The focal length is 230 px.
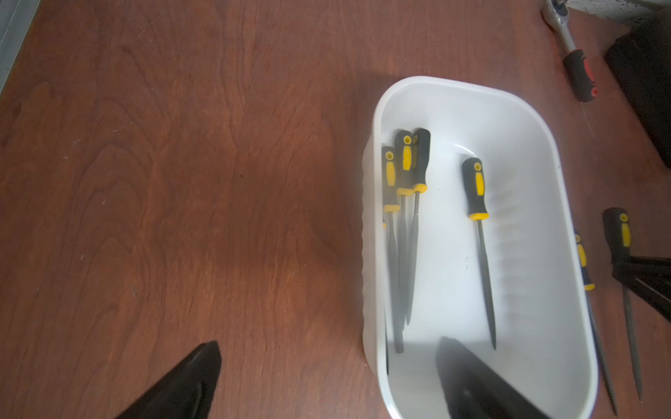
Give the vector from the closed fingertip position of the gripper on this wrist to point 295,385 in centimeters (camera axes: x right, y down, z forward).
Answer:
(-3.1, 8.2, 9.5)

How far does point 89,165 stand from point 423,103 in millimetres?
299

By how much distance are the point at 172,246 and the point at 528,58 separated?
18.79 inches

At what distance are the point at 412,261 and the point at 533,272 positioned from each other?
108 millimetres

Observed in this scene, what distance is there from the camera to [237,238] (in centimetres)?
20.6

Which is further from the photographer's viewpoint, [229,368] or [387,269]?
[387,269]

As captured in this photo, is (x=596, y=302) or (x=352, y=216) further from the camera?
(x=596, y=302)

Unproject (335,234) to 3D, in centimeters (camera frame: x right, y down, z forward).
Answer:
(0.2, 2.0, 22.1)

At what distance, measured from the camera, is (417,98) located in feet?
0.716

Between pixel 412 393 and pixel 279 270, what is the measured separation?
0.150 meters

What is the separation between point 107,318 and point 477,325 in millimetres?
316

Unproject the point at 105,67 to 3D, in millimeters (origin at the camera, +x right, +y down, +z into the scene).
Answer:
(-210, -125, 216)

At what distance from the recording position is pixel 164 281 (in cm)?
18.9

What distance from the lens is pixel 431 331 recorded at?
0.218 meters

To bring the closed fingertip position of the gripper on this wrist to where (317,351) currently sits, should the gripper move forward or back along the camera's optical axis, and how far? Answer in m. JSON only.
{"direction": "forward", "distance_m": 0.103}

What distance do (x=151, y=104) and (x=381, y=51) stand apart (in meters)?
0.247

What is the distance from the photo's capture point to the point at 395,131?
25.1 centimetres

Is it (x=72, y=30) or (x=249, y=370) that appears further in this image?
(x=72, y=30)

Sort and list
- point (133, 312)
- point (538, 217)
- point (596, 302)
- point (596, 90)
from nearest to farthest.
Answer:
point (133, 312)
point (538, 217)
point (596, 302)
point (596, 90)

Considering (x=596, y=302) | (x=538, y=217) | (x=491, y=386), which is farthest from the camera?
(x=596, y=302)

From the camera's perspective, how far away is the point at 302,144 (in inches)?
9.22

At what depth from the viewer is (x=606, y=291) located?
0.851 ft

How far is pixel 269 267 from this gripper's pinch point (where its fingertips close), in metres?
0.123

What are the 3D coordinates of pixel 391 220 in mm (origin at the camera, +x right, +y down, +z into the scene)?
(58, 9, 232)

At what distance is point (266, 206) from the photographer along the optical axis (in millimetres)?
216

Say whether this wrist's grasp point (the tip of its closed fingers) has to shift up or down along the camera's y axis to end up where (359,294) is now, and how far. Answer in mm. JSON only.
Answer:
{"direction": "down", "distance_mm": 20}

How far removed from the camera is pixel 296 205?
221 mm
